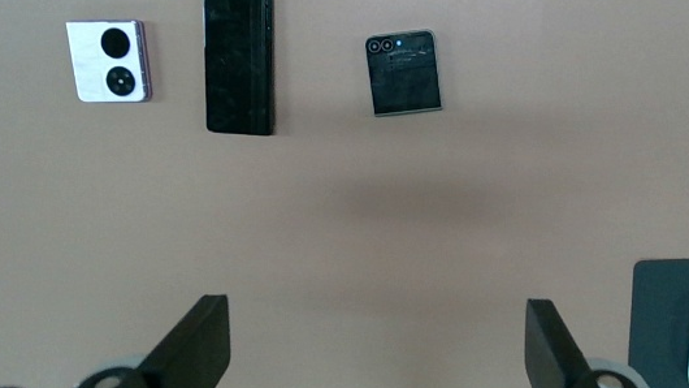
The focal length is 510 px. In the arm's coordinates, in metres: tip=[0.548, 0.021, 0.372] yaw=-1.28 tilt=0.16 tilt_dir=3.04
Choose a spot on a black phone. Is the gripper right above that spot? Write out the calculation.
Black phone: at (238, 9)
Going straight down, the gripper lands at: (422, 95)
Offset right in the picture ≈ -0.186 m
Offset up in the picture ≈ 0.091 m
Picture right, in the arm's axes = (cos(yaw), sin(yaw)) = (cos(-1.28), sin(-1.28)) = (0.287, -0.958)
Picture up, in the arm's axes = (-sin(yaw), cos(yaw)) = (0.958, 0.287)
Move = offset right × picture right + offset up × picture up = -0.186 × (0.287, -0.958) + 0.091 × (0.958, 0.287) = (0.034, 0.204) m
Target = tip + move = (0.548, 0.021) + (0.034, 0.204) = (0.582, 0.225) m
Length of the move = √(0.034² + 0.204²) = 0.207 m
Lined up (within 0.02 m)? 0.207 ≥ 0.02, so no
